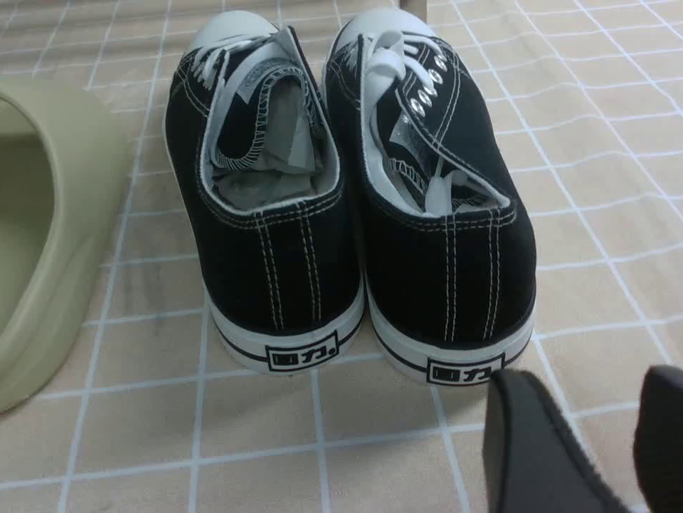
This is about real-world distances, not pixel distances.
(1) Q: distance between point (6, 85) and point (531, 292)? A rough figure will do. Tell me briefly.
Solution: Close to 9 inches.
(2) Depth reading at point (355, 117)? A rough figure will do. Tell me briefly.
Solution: Its depth is about 10 inches.
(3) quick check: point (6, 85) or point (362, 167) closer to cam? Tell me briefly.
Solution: Point (362, 167) is nearer.
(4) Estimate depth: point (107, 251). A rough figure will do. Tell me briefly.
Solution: About 13 inches from the camera.
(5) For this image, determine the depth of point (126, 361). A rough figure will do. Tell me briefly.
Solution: Depth: 11 inches.
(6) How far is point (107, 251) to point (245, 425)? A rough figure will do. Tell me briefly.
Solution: Around 5 inches.
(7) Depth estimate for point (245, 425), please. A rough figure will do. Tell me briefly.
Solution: Depth: 10 inches.
